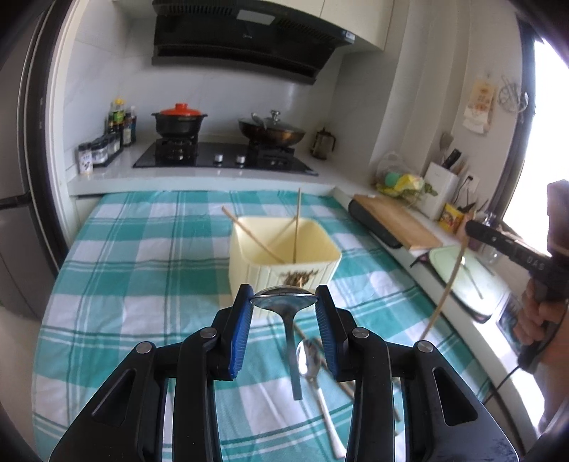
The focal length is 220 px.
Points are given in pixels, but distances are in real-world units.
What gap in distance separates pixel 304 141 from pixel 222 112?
54.6cm

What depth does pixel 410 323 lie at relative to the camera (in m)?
0.40

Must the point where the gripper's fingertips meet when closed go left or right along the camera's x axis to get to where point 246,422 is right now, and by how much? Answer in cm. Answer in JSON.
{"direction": "left", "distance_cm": 4.6}

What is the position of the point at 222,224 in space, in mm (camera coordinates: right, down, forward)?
(-156, -29, 559)

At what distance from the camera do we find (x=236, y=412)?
0.701ft

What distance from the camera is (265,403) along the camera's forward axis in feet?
0.77

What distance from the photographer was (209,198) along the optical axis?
2.161 ft

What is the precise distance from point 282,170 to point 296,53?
2.170 feet

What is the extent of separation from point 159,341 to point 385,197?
3.193 feet

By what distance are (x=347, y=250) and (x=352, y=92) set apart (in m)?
0.96

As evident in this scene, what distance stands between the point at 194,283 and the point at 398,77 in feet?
3.73

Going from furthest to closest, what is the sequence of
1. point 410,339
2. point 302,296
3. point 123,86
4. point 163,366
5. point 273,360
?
point 123,86 > point 410,339 > point 273,360 > point 302,296 > point 163,366

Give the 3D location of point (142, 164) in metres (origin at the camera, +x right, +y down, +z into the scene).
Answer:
(-0.510, -0.259, 0.651)

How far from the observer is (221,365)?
0.214 feet

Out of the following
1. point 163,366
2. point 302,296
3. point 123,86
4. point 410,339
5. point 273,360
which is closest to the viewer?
point 163,366

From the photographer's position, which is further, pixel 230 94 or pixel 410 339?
pixel 230 94

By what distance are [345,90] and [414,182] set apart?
27.55 inches

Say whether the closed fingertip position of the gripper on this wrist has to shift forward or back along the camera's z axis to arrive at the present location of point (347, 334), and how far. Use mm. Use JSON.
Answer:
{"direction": "back", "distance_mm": 52}

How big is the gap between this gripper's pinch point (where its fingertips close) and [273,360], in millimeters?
226

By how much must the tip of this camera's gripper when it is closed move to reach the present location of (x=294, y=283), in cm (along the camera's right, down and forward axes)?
(1.7, 3.6, 19.1)

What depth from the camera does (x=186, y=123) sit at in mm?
736

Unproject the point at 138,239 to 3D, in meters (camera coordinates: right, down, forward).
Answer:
(-0.336, 0.009, 0.434)

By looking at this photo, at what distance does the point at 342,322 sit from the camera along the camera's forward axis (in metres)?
0.09

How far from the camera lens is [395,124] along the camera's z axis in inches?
34.29

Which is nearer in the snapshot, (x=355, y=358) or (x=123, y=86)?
(x=355, y=358)

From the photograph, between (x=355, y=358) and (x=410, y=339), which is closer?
(x=355, y=358)

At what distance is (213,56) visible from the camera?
0.76 metres
